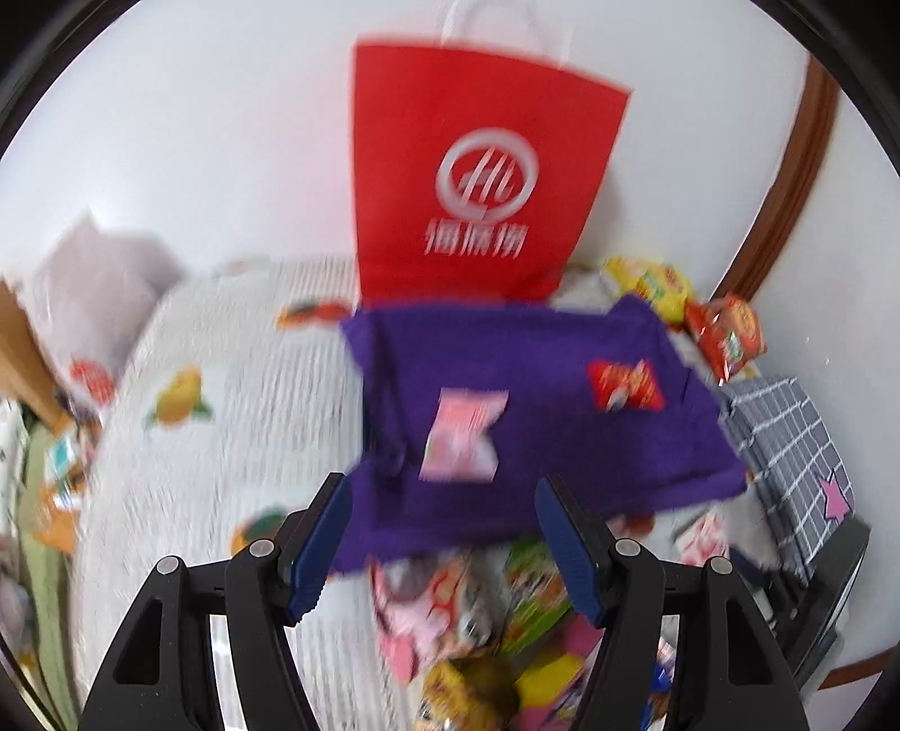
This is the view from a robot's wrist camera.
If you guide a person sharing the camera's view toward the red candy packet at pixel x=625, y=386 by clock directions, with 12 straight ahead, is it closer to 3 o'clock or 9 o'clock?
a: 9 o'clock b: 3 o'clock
b: 3 o'clock

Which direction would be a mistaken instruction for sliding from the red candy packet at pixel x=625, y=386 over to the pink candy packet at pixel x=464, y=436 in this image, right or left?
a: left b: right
b: right

